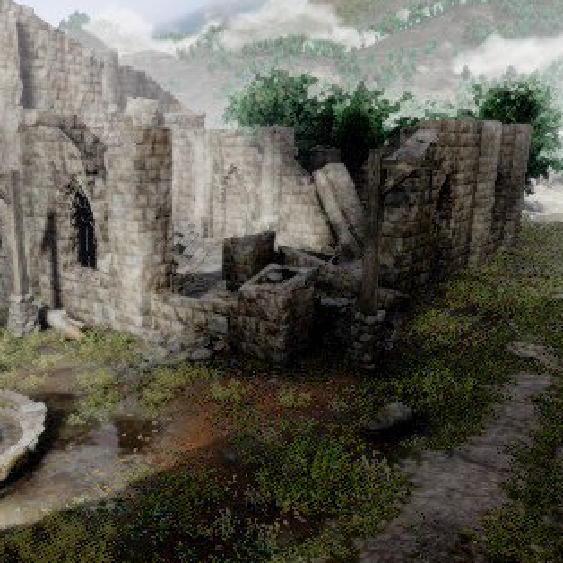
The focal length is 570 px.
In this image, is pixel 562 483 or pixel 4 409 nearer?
pixel 562 483

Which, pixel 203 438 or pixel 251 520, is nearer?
pixel 251 520

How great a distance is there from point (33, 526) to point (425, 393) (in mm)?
7995

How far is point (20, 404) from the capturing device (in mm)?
10226

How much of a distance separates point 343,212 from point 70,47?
16915mm

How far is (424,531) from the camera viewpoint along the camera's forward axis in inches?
301

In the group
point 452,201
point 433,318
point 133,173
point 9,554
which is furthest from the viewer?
point 452,201

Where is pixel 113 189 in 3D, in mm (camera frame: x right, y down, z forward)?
(-4655, -2530, 15454)

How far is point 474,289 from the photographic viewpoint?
1975 centimetres

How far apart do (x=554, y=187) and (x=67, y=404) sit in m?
76.9

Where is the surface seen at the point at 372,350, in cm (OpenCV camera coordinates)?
(199, 158, 1325)

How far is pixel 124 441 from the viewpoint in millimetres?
9793

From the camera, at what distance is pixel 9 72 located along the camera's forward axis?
87.6 feet

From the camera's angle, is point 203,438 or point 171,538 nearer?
point 171,538

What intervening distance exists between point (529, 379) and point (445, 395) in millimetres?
2255

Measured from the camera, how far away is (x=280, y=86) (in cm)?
4670

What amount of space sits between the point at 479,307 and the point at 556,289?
339 centimetres

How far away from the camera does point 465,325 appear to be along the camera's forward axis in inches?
644

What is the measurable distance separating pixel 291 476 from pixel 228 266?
12.2m

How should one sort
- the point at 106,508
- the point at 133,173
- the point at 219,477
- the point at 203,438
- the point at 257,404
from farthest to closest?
1. the point at 133,173
2. the point at 257,404
3. the point at 203,438
4. the point at 219,477
5. the point at 106,508

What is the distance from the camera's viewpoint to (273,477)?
8.15 m

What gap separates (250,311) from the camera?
44.3 feet

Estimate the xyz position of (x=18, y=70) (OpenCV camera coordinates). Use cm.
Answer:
(-1287, -1026, 2707)
